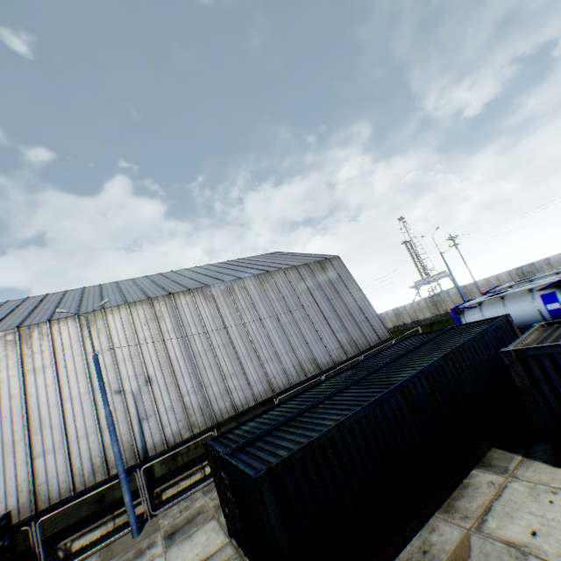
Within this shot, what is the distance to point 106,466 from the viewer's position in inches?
570

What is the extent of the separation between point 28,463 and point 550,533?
19.8 m

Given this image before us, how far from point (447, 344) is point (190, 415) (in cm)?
1466

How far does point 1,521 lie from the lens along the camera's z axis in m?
10.0

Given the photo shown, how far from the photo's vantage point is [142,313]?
19.5 metres

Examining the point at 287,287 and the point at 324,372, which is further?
the point at 287,287

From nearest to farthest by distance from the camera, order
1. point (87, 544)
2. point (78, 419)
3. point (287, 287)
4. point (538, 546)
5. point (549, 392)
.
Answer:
point (538, 546) < point (549, 392) < point (87, 544) < point (78, 419) < point (287, 287)

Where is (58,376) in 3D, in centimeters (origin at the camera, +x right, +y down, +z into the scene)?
(-1262, 545, 1593)

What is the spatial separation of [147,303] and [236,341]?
686 centimetres

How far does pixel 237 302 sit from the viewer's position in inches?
889

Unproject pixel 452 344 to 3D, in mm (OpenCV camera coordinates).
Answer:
(6500, 2431, 10586)

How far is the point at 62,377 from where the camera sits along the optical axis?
15977 mm

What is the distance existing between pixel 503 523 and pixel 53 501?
58.7 feet

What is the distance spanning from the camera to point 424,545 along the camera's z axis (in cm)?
627

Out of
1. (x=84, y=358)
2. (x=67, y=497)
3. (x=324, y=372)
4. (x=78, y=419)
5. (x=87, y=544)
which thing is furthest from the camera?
(x=324, y=372)

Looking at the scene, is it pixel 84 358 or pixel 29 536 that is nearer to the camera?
pixel 29 536

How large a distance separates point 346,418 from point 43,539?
15887 millimetres

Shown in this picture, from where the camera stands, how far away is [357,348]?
24172mm

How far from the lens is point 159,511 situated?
43.0ft

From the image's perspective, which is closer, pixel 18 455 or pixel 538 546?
pixel 538 546

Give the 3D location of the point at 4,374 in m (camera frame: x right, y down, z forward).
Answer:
(-14.90, 5.09, 15.16)

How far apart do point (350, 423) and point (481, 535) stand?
335 centimetres

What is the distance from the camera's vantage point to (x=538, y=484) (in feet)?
22.1
